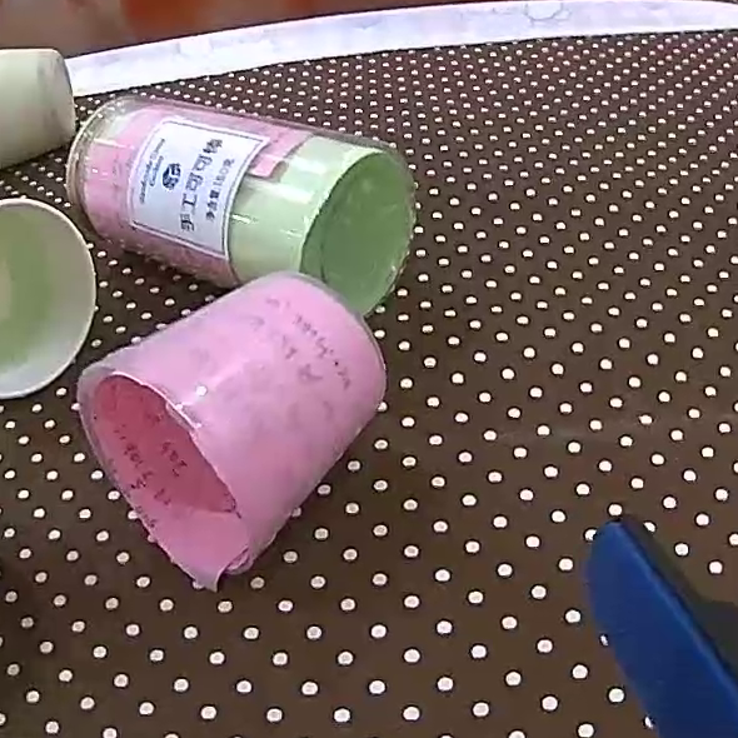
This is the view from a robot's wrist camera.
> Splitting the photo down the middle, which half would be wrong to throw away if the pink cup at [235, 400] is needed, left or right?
Left.
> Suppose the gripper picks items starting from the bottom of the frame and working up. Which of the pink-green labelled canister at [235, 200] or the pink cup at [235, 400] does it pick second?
The pink-green labelled canister.
